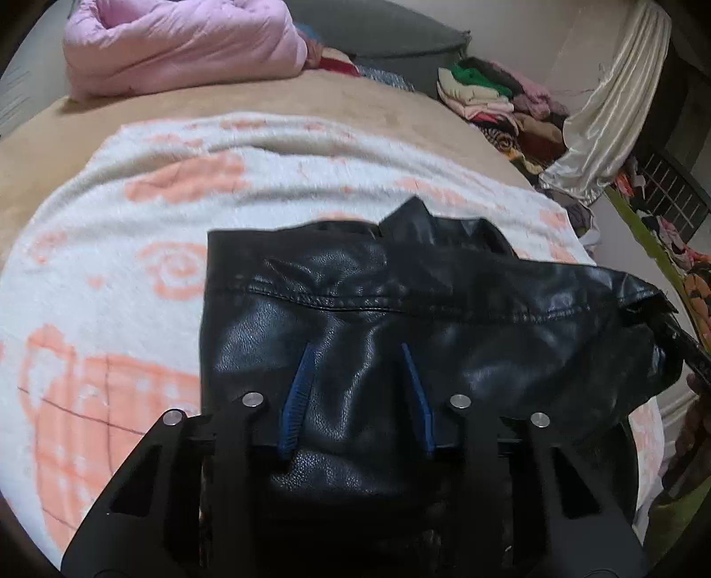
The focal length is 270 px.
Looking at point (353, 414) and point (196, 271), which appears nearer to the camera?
point (353, 414)

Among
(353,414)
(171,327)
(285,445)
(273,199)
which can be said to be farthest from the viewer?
(273,199)

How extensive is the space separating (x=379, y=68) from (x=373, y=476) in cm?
188.7

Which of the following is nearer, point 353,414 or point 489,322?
point 353,414

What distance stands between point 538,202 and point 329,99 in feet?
2.064

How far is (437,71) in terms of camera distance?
1.347 meters

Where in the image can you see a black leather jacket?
(399, 337)

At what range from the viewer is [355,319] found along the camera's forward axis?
0.135 metres

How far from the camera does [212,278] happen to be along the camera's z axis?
5.64 inches

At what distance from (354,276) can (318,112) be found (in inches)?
20.53

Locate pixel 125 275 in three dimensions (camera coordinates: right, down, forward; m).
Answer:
(-0.169, -0.007, 0.149)

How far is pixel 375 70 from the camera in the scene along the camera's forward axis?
1.283 meters

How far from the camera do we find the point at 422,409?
72 mm

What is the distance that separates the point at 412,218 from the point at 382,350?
166 mm

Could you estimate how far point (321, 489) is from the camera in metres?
0.078

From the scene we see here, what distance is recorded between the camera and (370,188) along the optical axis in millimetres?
308

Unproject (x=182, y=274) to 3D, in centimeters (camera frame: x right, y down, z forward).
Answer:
(-12.4, -0.8, 16.9)

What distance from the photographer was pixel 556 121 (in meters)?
1.183
